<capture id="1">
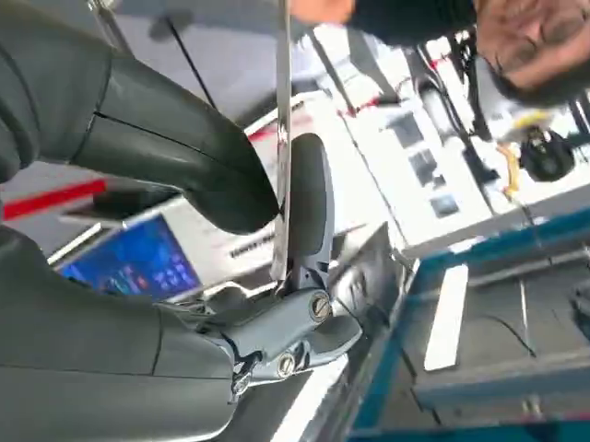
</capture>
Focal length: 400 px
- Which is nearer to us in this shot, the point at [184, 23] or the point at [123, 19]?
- The point at [123, 19].
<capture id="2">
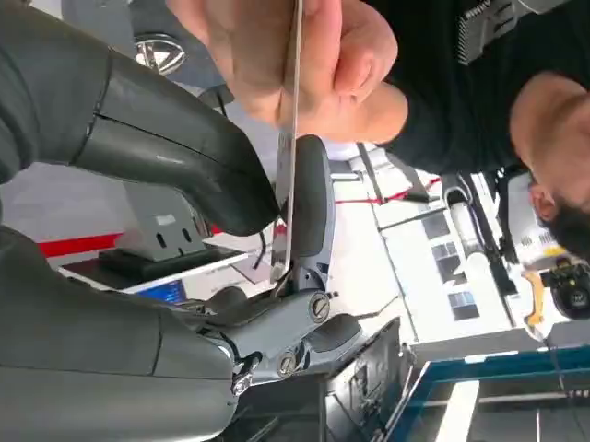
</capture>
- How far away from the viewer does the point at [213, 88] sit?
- Around 2.37 metres.
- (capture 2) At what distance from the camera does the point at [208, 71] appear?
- Around 2.14 metres.
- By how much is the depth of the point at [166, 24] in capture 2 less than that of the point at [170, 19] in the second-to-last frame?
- 0.61 metres.
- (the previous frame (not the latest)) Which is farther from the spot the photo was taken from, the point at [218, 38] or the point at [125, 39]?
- The point at [218, 38].
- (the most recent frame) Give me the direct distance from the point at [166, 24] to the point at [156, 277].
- Around 1.13 metres.
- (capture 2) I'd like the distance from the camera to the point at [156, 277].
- Around 1.09 metres.
